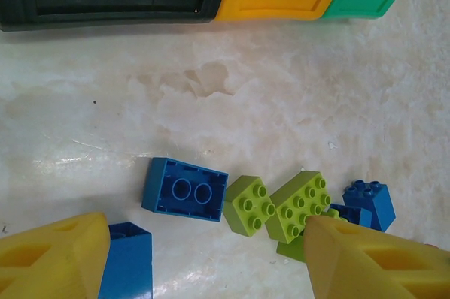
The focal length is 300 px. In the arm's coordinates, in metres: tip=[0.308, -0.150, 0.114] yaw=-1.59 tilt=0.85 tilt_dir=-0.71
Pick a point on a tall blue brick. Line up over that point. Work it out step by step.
Tall blue brick: pixel (128, 272)
Spot straight below the gripper: (106, 200)
Offset right in the image ≈ 0.003 m
Offset up in the image ≈ -0.033 m
Image right, in the arm's axes = (cos(yaw), sin(yaw)) = (cos(-1.59), sin(-1.59)) = (-0.019, -1.000)
Image up, in the arm's axes = (-sin(yaw), cos(yaw)) = (1.000, -0.019)
Move = offset right × image right + offset up × image up = 0.003 × (-0.019, -1.000) + (-0.033) × (1.000, -0.019) = (-0.033, -0.002) m
Target = tip + move = (0.308, -0.150) + (-0.033, -0.002) = (0.275, -0.152) m
Length of the move = √((-0.033)² + (-0.002)²) = 0.033 m
Already lined up (within 0.02 m)? 0.033 ≥ 0.02, so no
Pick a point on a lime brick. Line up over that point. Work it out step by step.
Lime brick: pixel (248, 206)
Spot straight below the gripper: (106, 200)
Offset right in the image ≈ 0.092 m
Offset up in the image ≈ -0.008 m
Image right, in the arm's axes = (cos(yaw), sin(yaw)) = (cos(-1.59), sin(-1.59)) = (-0.019, -1.000)
Image up, in the arm's axes = (-sin(yaw), cos(yaw)) = (1.000, -0.019)
Move = offset right × image right + offset up × image up = 0.092 × (-0.019, -1.000) + (-0.008) × (1.000, -0.019) = (-0.010, -0.092) m
Target = tip + move = (0.308, -0.150) + (-0.010, -0.092) = (0.298, -0.242) m
Length of the move = √((-0.010)² + (-0.092)²) = 0.093 m
Already lined up (within 0.02 m)? 0.093 ≥ 0.02, so no
